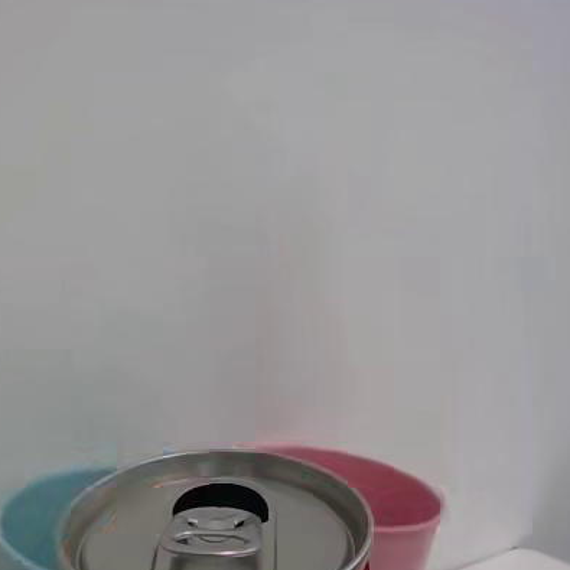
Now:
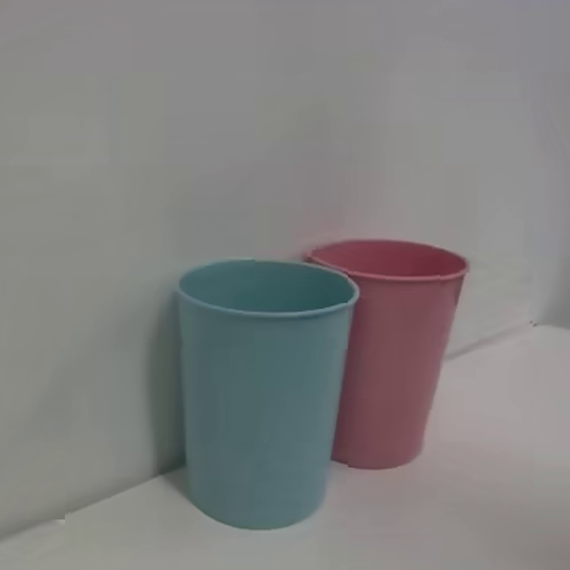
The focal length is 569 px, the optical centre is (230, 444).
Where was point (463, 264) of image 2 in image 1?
[438, 505]
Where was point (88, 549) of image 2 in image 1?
out of view
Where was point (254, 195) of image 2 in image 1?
[159, 386]
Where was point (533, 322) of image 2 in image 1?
[515, 546]
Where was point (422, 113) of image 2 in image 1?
[390, 311]
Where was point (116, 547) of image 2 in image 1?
out of view
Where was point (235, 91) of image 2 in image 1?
[139, 256]
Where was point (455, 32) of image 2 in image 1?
[431, 230]
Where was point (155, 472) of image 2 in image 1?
out of view
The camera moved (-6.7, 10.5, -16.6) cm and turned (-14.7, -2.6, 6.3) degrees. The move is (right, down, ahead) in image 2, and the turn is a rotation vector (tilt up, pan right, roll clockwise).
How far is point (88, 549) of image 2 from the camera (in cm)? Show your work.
Match in image 1: out of view, so can't triangulate
Depth ≈ 53.6 cm
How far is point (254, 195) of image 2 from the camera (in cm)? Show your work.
Match in image 1: (159, 386)
Lens distortion: small
With the camera's turn undone = (159, 386) rotated by (14.7, 2.6, -6.3) degrees = (167, 239)
Disparity in x = 167 - 254 = -87 px
Pixels from centre = 167 - 230 = -63 px
Depth = (focal length · move right - pixels from centre · move ahead) / disparity = (569 · (-6.7) - (-63) · (-16.6)) / (-87) = (-3812.3 - 1045.8) / (-87) = -4858.1 / (-87) = 55.8 cm
